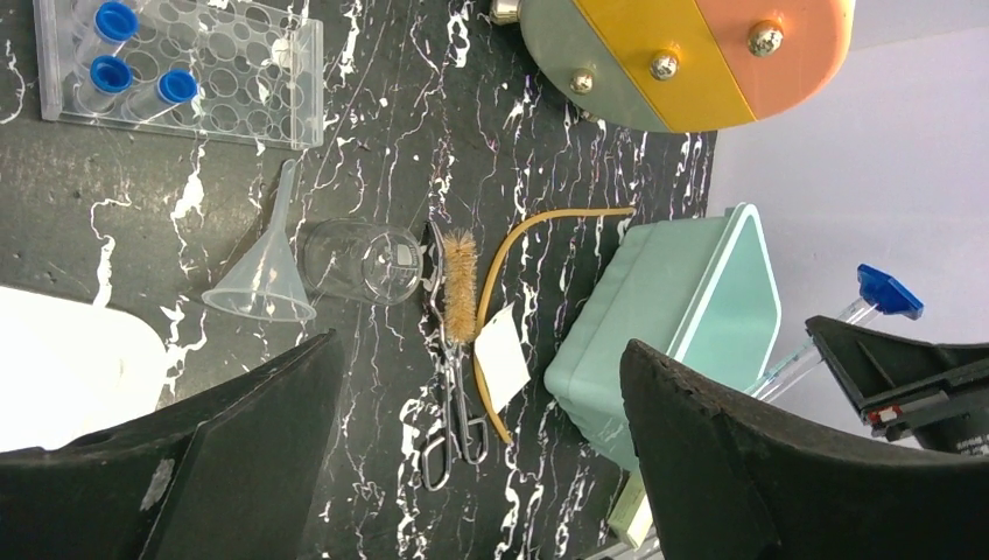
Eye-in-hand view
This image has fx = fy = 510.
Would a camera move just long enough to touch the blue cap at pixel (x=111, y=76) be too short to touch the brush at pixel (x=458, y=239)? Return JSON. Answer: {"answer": "yes"}
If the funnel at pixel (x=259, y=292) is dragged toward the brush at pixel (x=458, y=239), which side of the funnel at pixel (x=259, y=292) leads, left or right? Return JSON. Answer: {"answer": "right"}
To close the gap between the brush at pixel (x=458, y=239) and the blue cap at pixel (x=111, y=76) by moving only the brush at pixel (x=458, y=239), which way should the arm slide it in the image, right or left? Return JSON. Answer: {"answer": "left"}
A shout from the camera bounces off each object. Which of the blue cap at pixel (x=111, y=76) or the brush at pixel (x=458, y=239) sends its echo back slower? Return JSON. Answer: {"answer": "the brush"}
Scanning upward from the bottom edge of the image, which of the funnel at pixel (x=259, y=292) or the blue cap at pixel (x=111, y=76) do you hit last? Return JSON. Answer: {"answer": "the blue cap"}
